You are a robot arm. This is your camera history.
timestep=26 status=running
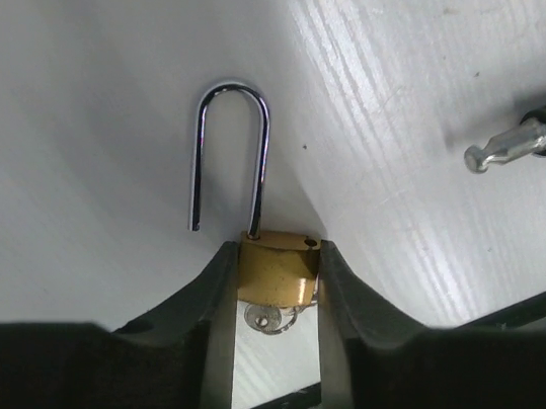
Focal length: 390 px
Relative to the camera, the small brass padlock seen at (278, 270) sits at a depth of 5.4 inches.
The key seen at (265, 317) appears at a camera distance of 6.0 inches.
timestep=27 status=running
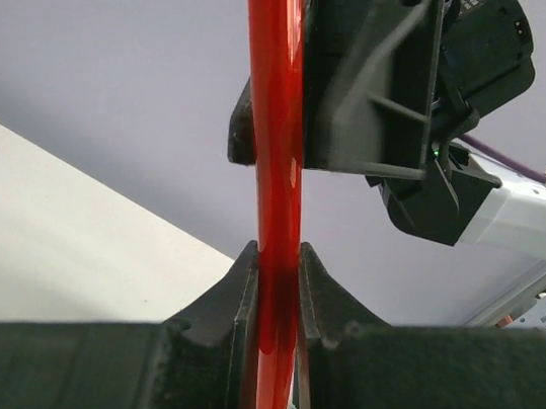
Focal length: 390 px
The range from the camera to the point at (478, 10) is 8.2 inches.
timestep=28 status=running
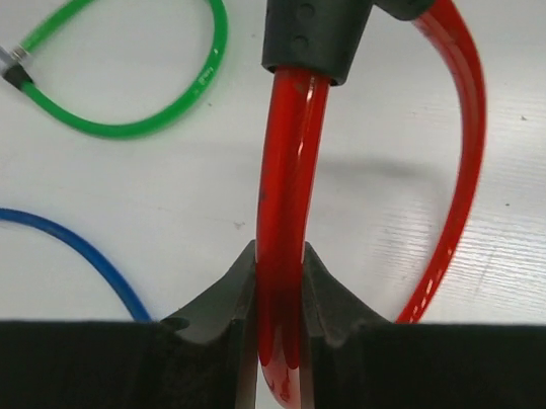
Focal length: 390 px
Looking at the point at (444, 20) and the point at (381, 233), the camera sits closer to the point at (444, 20).
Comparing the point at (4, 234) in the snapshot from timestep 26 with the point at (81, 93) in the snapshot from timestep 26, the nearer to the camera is the point at (81, 93) in the snapshot from timestep 26.
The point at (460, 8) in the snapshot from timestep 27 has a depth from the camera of 8.3 inches.
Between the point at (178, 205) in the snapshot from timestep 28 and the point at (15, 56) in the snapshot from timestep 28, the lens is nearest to the point at (178, 205) in the snapshot from timestep 28.
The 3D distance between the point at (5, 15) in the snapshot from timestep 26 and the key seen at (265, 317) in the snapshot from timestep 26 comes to 5.0 inches.
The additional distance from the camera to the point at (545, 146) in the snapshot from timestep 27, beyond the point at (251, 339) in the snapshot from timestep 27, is 20.7 inches.
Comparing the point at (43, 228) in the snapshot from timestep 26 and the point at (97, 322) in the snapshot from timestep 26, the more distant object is the point at (97, 322) in the snapshot from timestep 26.
